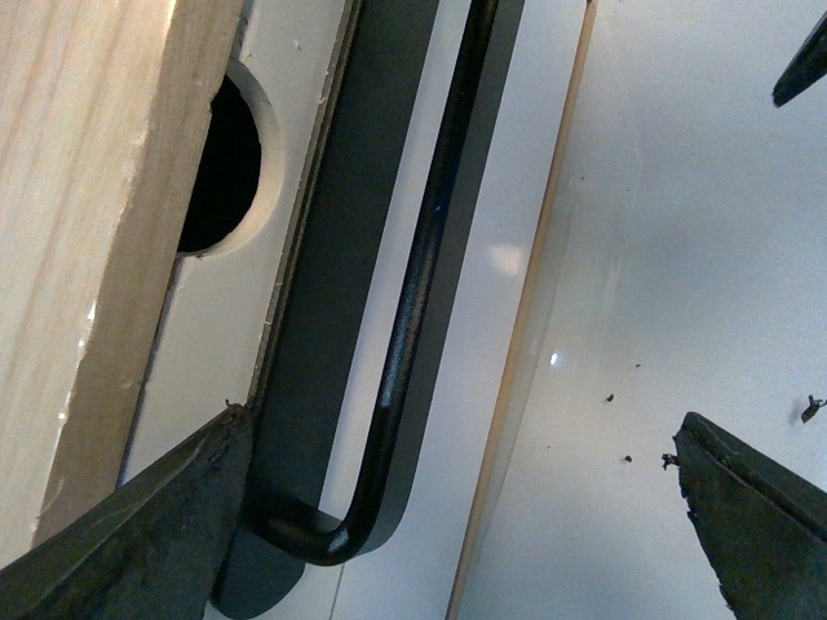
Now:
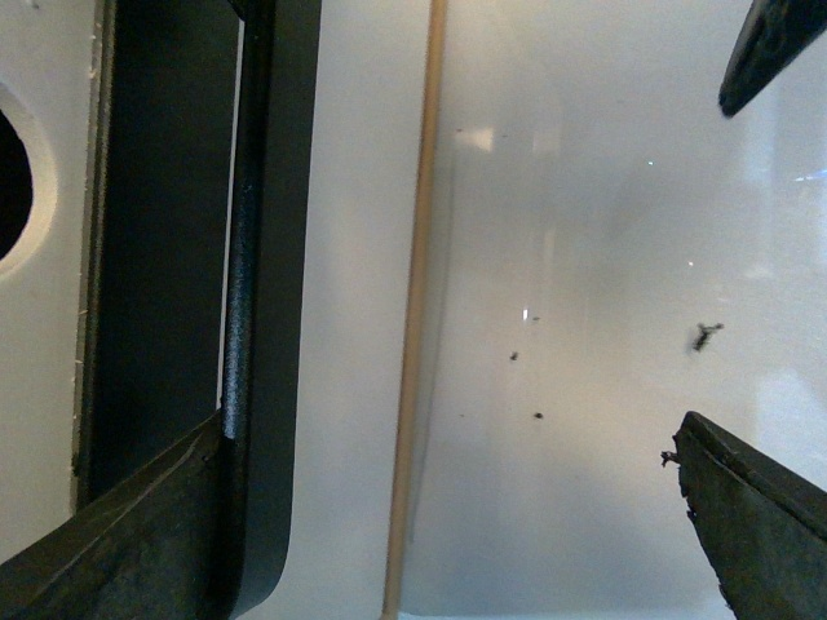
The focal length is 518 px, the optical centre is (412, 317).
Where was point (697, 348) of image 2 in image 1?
[803, 418]
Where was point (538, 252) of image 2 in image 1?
[647, 303]
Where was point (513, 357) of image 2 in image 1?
[609, 398]
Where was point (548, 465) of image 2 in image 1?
[631, 508]
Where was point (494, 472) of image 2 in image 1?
[573, 506]
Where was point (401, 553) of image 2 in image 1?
[466, 571]
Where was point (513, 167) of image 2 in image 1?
[632, 220]
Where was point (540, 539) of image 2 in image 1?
[613, 580]
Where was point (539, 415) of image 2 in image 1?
[628, 458]
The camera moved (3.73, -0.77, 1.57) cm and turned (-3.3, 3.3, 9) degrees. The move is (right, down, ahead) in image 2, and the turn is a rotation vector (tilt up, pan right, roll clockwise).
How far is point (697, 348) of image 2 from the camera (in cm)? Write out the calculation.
Match in image 1: (803, 418)
Lens distortion: small
Corrected for the turn = (803, 418) rotated by (3.3, -3.3, -9) degrees = (764, 327)
Disparity in x = 764 − 697 = 67 px
Pixels from centre = 764 − 412 = 352 px
Depth = (focal length × move right − pixels from centre × move ahead) / disparity = (518 × 3.73 − 352 × 1.57) / 67 = (1932.14 − 552.64) / 67 = 1379.5 / 67 = 20.6 cm
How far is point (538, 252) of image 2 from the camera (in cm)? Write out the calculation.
Match in image 1: (647, 303)
Lens distortion: small
Corrected for the turn = (647, 303) rotated by (3.3, -3.3, -9) degrees = (606, 240)
Disparity in x = 606 − 538 = 68 px
Pixels from centre = 606 − 412 = 194 px
Depth = (focal length × move right − pixels from centre × move ahead) / disparity = (518 × 3.73 − 194 × 1.57) / 68 = (1932.14 − 304.58) / 68 = 1627.56 / 68 = 23.9 cm
